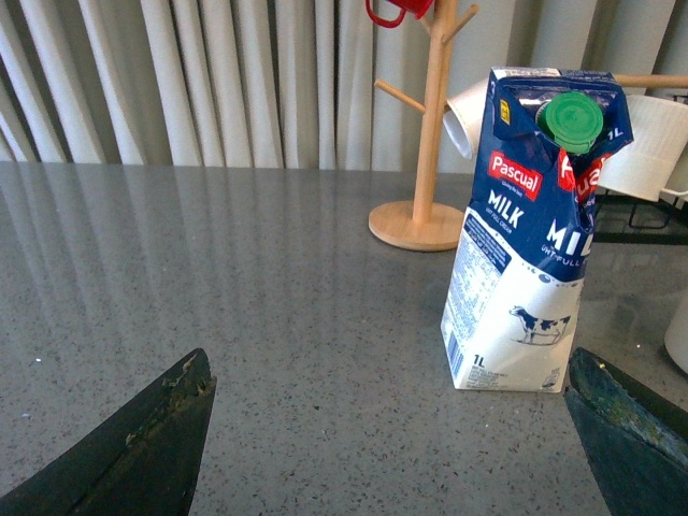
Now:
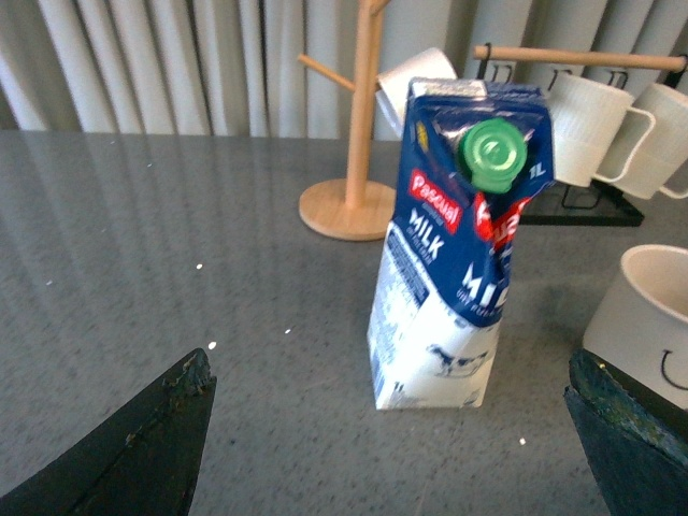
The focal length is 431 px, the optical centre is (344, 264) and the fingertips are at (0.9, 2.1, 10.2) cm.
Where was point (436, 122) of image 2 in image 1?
[518, 97]
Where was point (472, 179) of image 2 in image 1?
[554, 140]
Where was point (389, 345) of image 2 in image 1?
[469, 320]
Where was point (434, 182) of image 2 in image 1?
[513, 159]
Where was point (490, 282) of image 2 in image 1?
[575, 229]
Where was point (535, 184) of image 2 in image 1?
[614, 143]
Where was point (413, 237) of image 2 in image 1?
[492, 214]
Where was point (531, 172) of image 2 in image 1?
[609, 135]
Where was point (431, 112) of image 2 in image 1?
[512, 90]
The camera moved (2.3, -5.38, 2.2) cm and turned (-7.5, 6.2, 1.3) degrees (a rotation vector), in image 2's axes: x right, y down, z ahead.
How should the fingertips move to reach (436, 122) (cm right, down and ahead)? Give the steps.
Same point in image 1: (518, 97)
Lens distortion: small
Without the rotation = (518, 97) rotated by (7.5, -6.2, -1.3) degrees = (470, 32)
Disparity in y = 32 − 122 = -90 px
Pixels from centre = 32 − 264 = -232 px
Depth = (focal length × move down − pixels from centre × move ahead) ÷ disparity = (431 × (-5.38) − (-232) × 2.2) ÷ (-90) = (-2318.78 − (-510.4)) ÷ (-90) = -1808.38 ÷ (-90) = 20.1 cm
Right of the camera = (x − centre x) × depth ÷ focal length = (436 − 344) × 20.1 ÷ 431 = 4.3 cm
Down from the camera = (y − centre y) × depth ÷ focal length = (122 − 264) × 20.1 ÷ 431 = -6.6 cm
Offset = (right, down, depth) − fingertips = (4.3, -6.6, 20.1) − (0.9, 2.1, 10.2) = (3.4, -8.7, 9.9) cm
Between the fingers? no
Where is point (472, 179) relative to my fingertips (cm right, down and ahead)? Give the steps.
Same point in image 1: (554, 140)
Lens distortion: small
Without the rotation = (554, 140) rotated by (7.5, -6.2, -1.3) degrees = (504, 79)
Disparity in y = 79 − 179 = -100 px
Pixels from centre = 79 − 264 = -185 px
Depth = (focal length × move down − pixels from centre × move ahead) ÷ disparity = (431 × (-5.38) − (-185) × 2.2) ÷ (-100) = (-2318.78 − (-407)) ÷ (-100) = -1911.78 ÷ (-100) = 19.1 cm
Right of the camera = (x − centre x) × depth ÷ focal length = (472 − 344) × 19.1 ÷ 431 = 5.7 cm
Down from the camera = (y − centre y) × depth ÷ focal length = (179 − 264) × 19.1 ÷ 431 = -3.8 cm
Offset = (right, down, depth) − fingertips = (5.7, -3.8, 19.1) − (0.9, 2.1, 10.2) = (4.8, -5.9, 8.9) cm
Between the fingers? no
